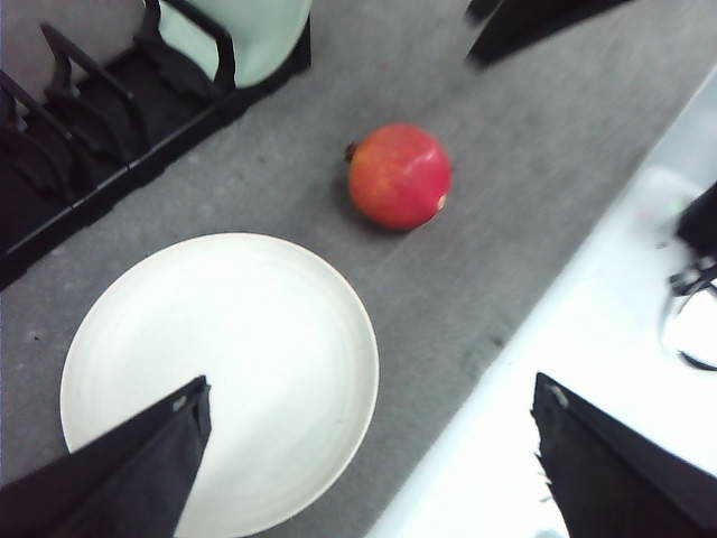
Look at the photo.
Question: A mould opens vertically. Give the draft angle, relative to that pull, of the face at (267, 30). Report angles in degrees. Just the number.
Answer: 33

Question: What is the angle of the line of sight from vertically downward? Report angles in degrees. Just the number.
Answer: 26

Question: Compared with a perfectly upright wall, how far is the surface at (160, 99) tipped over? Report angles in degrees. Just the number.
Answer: 87

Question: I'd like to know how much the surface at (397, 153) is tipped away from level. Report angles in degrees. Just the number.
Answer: 4

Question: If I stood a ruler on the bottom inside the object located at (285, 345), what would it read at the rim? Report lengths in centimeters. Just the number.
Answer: 2.0

